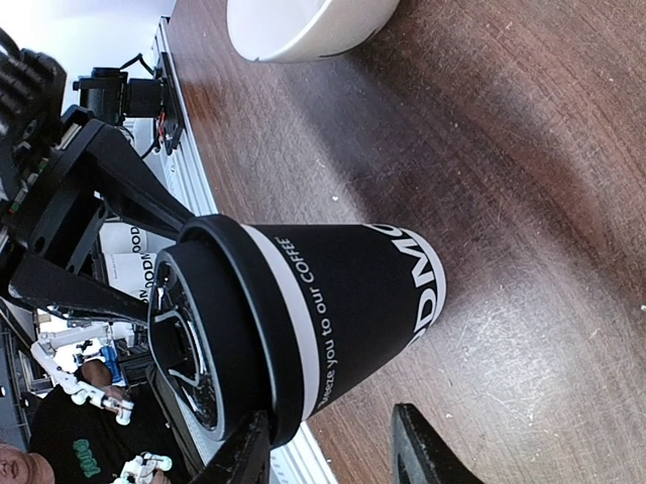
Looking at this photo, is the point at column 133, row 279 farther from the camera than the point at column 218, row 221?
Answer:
yes
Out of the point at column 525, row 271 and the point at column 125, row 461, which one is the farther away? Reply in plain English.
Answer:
I'd go with the point at column 125, row 461.
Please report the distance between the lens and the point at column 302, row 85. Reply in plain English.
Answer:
Somewhere near 228 mm.
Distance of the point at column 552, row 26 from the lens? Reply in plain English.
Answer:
Looks like 104 mm.
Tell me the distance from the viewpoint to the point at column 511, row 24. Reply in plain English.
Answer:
About 117 mm.
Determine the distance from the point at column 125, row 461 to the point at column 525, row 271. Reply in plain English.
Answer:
Somewhere around 1128 mm.
